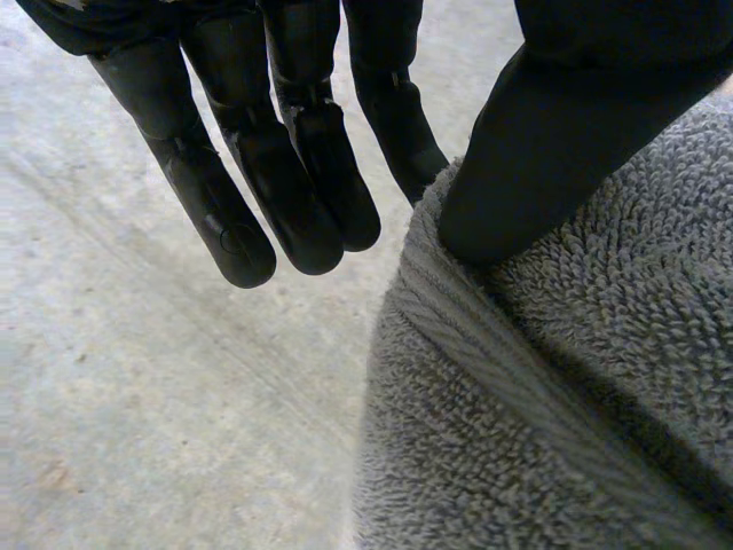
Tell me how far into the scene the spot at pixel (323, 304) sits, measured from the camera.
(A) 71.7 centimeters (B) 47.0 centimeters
(A)

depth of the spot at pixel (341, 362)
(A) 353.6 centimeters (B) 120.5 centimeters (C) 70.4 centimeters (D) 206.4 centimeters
(C)

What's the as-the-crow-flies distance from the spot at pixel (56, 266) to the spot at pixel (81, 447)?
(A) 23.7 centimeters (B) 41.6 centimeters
(A)

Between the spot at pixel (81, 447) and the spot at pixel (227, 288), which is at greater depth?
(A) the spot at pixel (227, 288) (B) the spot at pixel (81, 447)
(A)

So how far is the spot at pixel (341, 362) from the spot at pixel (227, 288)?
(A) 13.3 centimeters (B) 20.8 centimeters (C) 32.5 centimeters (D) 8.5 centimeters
(B)

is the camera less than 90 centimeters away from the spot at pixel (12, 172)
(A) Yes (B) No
(A)

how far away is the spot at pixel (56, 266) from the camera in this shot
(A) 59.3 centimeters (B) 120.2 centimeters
(A)

